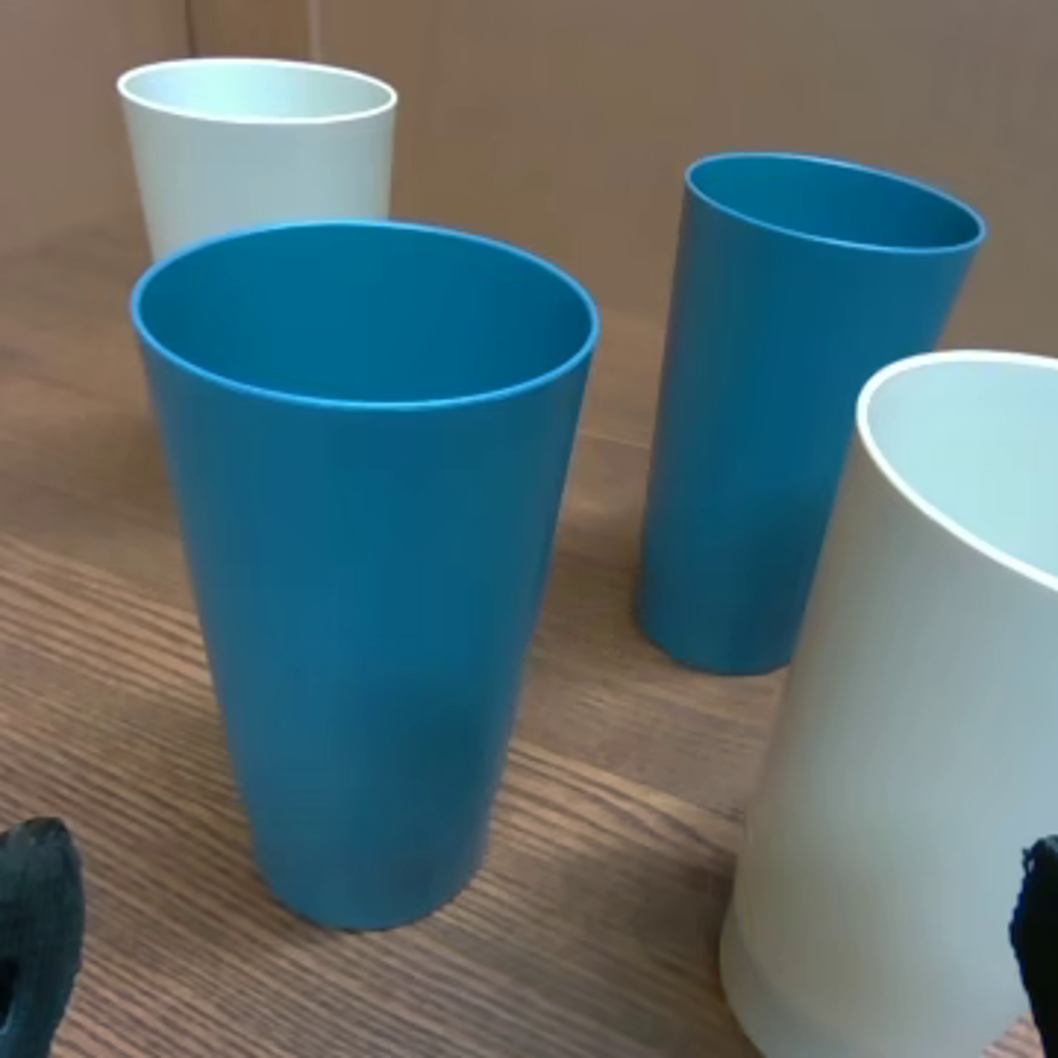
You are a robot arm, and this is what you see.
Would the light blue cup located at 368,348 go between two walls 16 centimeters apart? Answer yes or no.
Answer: yes
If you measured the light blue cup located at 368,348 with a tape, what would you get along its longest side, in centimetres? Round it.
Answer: 17
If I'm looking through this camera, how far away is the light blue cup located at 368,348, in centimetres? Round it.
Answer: 24
